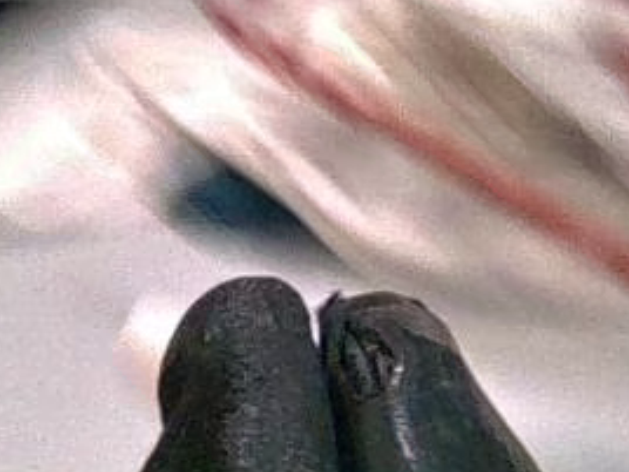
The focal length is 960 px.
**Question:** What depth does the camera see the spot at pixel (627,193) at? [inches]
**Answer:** Approximately 14.1 inches.

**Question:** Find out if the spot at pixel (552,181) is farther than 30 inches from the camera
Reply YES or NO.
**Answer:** NO.

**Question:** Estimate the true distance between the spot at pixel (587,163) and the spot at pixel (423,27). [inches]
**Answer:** Approximately 3.3 inches.

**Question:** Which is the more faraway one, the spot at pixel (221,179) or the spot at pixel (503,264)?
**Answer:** The spot at pixel (221,179).

